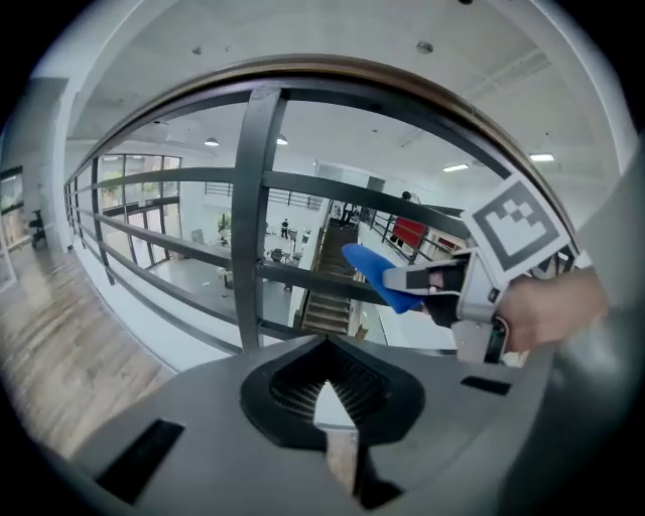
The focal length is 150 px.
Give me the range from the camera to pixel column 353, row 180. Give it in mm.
7084

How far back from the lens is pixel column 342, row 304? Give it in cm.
419.0

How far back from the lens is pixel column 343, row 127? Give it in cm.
460.1

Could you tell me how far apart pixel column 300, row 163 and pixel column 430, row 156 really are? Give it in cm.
523.5

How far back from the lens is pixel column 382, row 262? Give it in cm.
22.0

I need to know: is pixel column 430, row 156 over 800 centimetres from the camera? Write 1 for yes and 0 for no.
0

